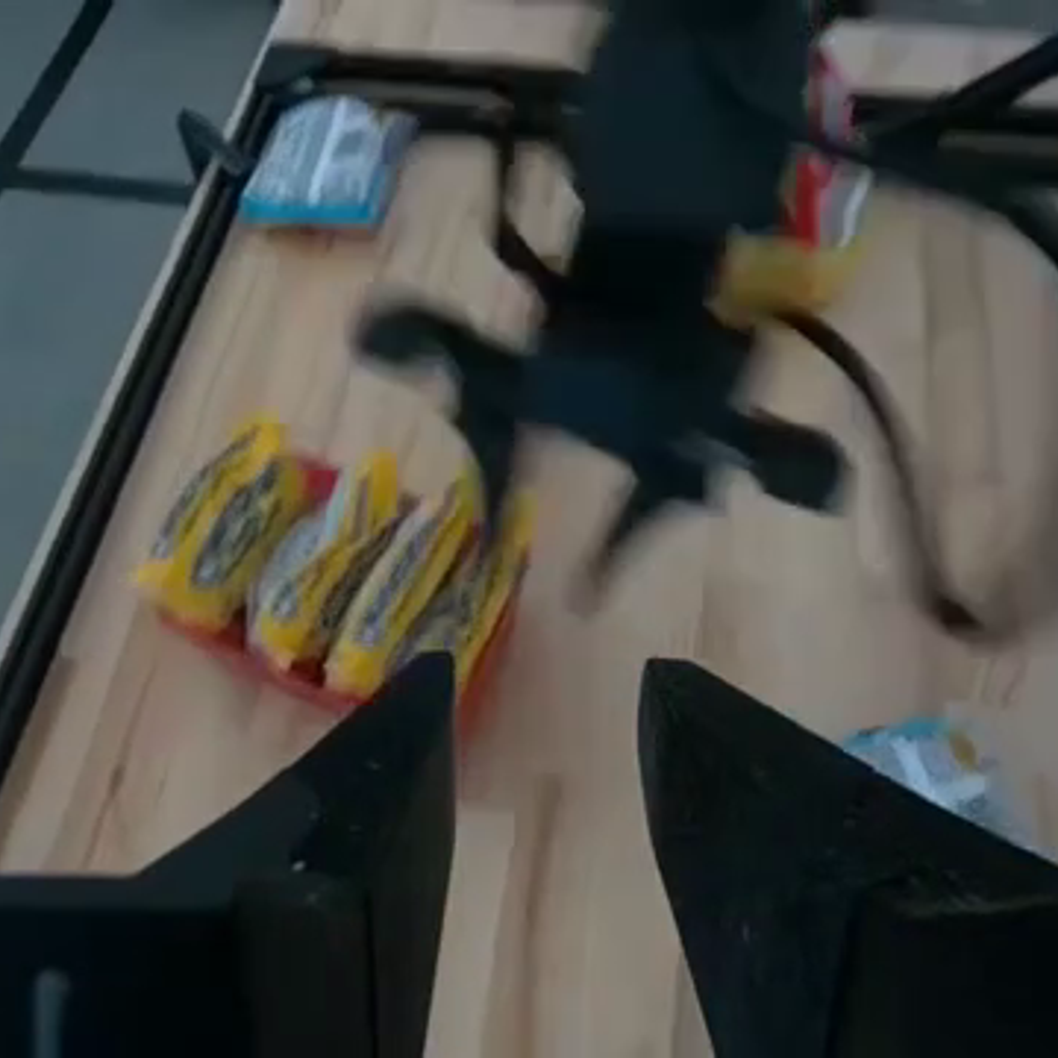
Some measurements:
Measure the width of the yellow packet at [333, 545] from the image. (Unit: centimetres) Approximately 4.6 cm
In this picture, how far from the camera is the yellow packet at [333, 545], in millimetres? Approximately 485 mm
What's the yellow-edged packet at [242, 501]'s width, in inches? Approximately 2.1 in
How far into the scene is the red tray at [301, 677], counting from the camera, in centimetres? Approximately 50.7 cm
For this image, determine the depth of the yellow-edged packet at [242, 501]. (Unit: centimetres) Approximately 49.1 cm
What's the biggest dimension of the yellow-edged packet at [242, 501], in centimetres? Approximately 11.3 cm
